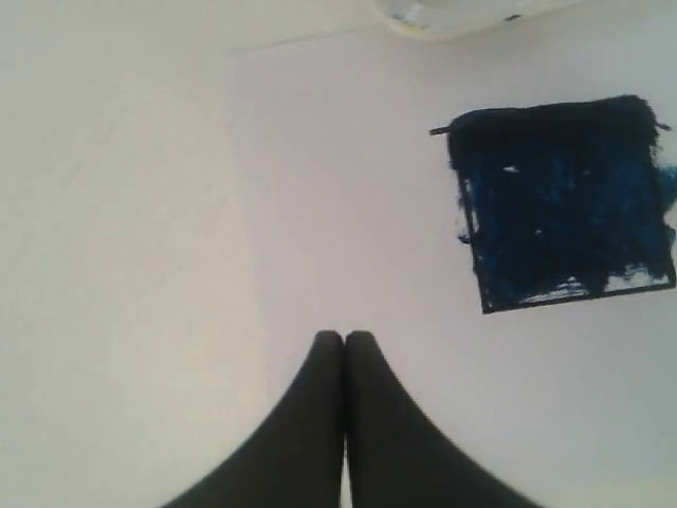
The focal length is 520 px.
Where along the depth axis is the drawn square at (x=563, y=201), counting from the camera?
About 233 mm
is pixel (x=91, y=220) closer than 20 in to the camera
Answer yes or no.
Yes
